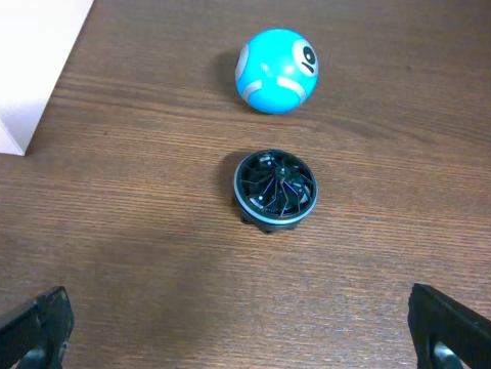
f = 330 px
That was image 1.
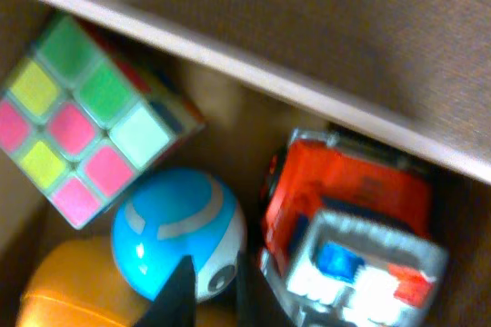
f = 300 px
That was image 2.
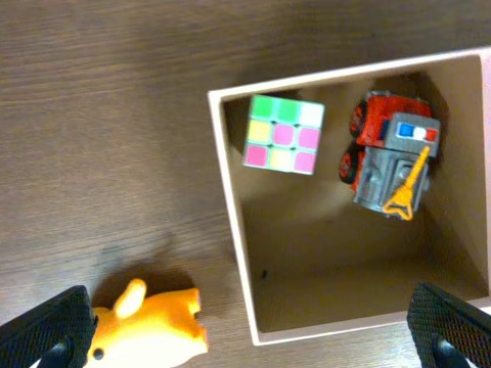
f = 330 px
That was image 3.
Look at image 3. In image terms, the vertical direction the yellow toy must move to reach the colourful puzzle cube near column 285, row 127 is up.
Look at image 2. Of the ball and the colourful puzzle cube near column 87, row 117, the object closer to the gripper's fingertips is the ball.
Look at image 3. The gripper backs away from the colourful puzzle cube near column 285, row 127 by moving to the left.
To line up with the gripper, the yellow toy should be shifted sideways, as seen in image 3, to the right.
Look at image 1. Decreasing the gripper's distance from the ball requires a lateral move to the right.
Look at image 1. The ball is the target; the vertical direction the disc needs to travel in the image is up.
